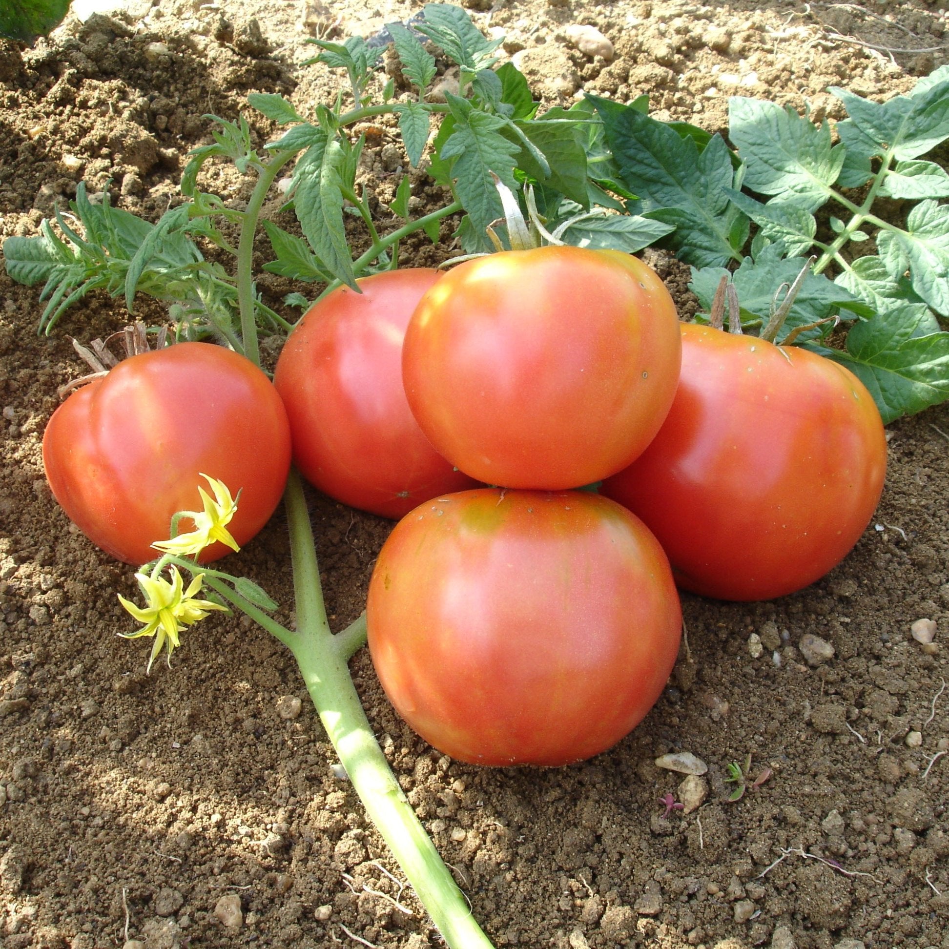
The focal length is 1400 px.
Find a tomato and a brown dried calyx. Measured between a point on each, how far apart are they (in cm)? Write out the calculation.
Tomato: at (523, 625), depth ≈ 38.0 cm
Brown dried calyx: at (106, 357), depth ≈ 45.0 cm
Difference in the image plane ≈ 15.3 cm
Depth difference = 45.0 - 38.0 = 7.0 cm
Distance = sqrt(difference in the image plane^2 + depth difference^2) = sqrt(15.3^2 + 7.0^2) = 16.8 cm
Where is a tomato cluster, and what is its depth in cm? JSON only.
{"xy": [522, 423], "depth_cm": 37.6}
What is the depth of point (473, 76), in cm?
41.8
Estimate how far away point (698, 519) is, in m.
0.424
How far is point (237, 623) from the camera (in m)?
0.451
